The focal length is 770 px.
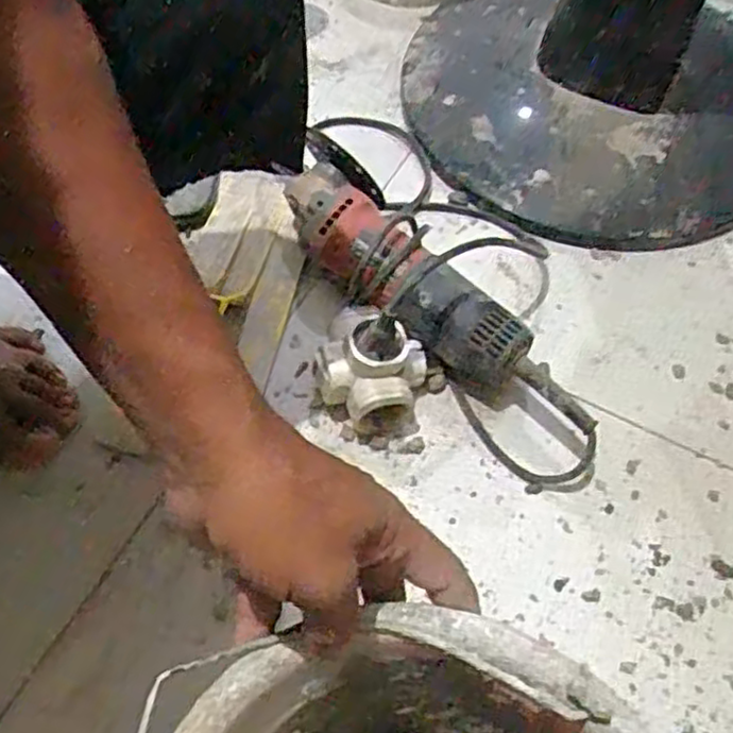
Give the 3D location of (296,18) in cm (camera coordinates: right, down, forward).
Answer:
(-3.6, -18.0, 39.6)

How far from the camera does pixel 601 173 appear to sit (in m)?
0.666

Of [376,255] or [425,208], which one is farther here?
[425,208]

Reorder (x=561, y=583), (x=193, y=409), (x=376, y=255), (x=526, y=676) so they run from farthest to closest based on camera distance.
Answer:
1. (x=376, y=255)
2. (x=561, y=583)
3. (x=526, y=676)
4. (x=193, y=409)

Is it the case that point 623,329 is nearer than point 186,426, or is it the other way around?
point 186,426

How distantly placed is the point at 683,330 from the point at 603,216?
12.1 centimetres

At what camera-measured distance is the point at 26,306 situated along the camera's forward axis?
62.7 centimetres

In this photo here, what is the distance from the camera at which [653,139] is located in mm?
688

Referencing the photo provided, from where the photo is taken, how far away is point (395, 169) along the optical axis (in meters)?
0.713

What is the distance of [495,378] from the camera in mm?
577

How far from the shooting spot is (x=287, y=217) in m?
0.662

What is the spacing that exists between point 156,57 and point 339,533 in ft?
0.974

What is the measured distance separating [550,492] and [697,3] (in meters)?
0.461

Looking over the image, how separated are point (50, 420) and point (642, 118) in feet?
1.851

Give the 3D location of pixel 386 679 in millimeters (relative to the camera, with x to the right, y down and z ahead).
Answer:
(10, 161, 394)

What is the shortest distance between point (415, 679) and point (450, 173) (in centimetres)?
46.7

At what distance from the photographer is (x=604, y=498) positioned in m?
0.560

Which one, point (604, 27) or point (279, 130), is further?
point (604, 27)

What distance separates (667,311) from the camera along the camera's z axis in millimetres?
642

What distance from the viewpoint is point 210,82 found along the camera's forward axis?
43.8 centimetres

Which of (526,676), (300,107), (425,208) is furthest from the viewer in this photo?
(425,208)

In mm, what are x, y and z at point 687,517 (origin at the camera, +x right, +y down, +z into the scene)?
(232, 109, 552)

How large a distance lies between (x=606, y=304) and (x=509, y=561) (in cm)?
23.9
